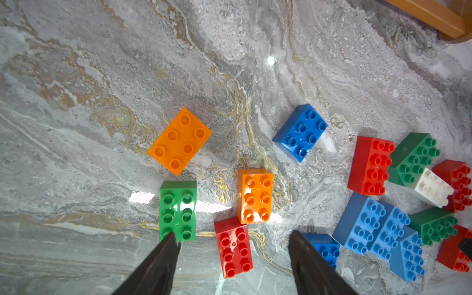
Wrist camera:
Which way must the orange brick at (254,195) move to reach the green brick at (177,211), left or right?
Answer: Left
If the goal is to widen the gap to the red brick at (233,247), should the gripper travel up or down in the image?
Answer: Up
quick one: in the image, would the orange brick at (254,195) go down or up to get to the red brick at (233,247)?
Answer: Down
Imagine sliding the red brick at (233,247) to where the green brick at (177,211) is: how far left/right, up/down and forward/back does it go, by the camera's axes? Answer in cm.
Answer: Left 5.0 centimeters, up 4.1 centimeters and back 1.8 centimeters
